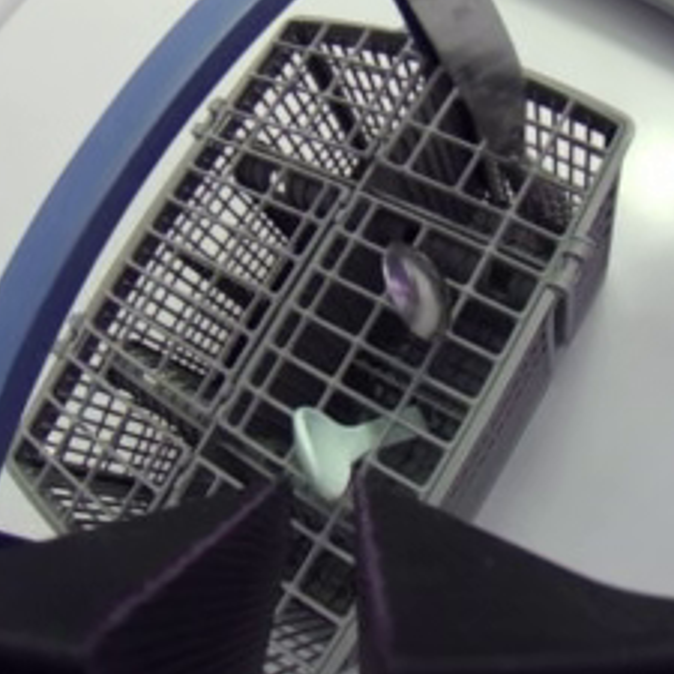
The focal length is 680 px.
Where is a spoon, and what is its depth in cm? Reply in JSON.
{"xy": [411, 283], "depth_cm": 17.8}
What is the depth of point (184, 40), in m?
0.134
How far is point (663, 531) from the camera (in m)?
0.268
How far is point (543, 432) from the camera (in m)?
0.298
